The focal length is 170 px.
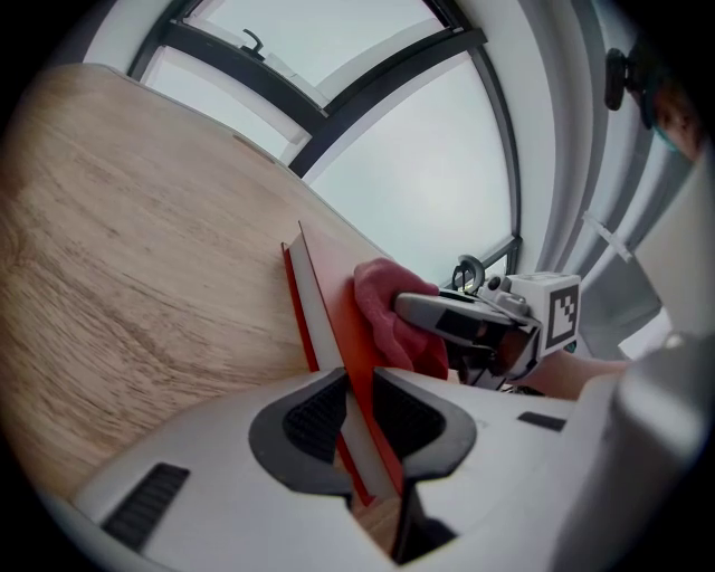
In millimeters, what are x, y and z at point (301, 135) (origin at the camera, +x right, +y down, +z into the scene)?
(-229, -614, 541)

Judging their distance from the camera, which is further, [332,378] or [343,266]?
[343,266]

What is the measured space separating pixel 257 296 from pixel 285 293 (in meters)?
0.03

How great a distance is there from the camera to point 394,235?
1057 mm

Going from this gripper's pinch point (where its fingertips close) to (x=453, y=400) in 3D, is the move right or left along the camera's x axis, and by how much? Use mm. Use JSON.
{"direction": "right", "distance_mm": 33}

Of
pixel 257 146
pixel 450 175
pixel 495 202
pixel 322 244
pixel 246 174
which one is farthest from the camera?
pixel 495 202

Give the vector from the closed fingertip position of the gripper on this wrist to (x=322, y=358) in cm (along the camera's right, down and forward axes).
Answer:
(-3.6, 0.5, 1.8)

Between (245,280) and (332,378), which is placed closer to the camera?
(332,378)

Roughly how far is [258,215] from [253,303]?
0.408ft

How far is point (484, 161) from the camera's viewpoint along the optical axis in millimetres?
754

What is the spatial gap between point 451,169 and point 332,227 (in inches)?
36.18

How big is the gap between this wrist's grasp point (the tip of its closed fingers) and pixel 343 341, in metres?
0.03

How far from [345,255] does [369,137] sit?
762mm

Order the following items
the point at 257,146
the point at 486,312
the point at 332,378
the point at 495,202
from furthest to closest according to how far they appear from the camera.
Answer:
the point at 495,202 > the point at 257,146 > the point at 486,312 > the point at 332,378

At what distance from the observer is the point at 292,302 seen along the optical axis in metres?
0.15

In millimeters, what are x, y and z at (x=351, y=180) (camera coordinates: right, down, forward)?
(-27, -520, 760)

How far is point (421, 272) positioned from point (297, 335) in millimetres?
1419

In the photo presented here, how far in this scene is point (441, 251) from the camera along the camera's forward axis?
1.27 meters

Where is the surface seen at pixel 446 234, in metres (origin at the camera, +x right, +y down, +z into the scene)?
(0.662, -0.379, 1.138)

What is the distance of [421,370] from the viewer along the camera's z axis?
14.3cm

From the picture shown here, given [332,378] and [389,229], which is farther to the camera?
[389,229]

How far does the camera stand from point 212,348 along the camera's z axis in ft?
0.25

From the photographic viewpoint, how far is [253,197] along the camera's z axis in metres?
0.19

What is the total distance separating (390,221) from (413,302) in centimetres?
94.2

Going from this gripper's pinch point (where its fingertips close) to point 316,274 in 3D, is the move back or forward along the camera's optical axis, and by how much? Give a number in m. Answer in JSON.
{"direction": "forward", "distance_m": 0.033}

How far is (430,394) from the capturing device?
0.218 ft

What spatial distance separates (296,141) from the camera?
554mm
